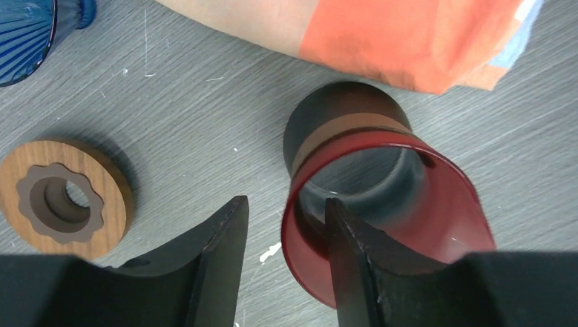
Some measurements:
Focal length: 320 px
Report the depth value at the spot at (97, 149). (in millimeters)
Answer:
That's 252 mm.
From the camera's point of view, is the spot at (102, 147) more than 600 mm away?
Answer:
Nope
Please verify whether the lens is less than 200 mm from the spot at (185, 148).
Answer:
Nope
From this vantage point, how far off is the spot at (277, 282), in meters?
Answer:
I'd estimate 0.282 m.
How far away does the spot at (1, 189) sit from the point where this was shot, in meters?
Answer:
The camera is 0.238 m from the spot at (1, 189).
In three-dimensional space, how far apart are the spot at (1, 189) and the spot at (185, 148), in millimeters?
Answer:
~139 mm
